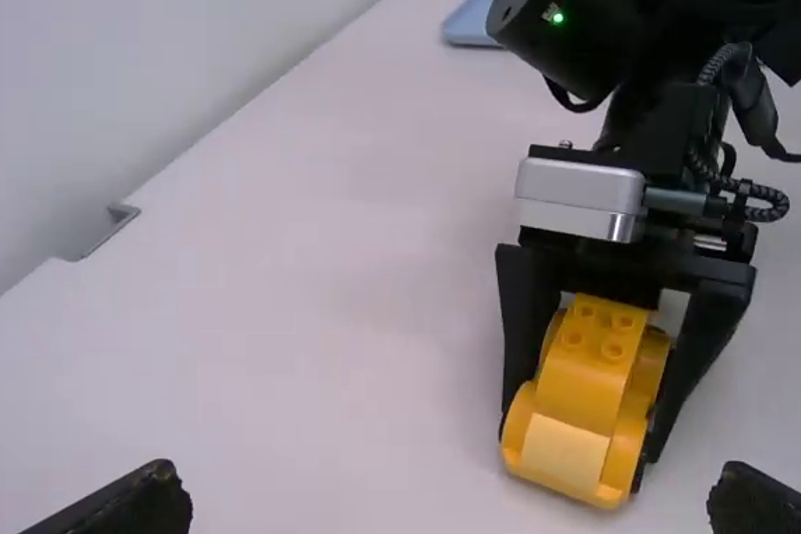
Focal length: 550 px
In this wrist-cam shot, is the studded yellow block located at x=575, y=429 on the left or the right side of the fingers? right
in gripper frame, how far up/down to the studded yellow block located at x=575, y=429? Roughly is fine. down: 0.07 m
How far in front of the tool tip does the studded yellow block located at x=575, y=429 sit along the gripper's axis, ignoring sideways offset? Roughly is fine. about 0.10 m
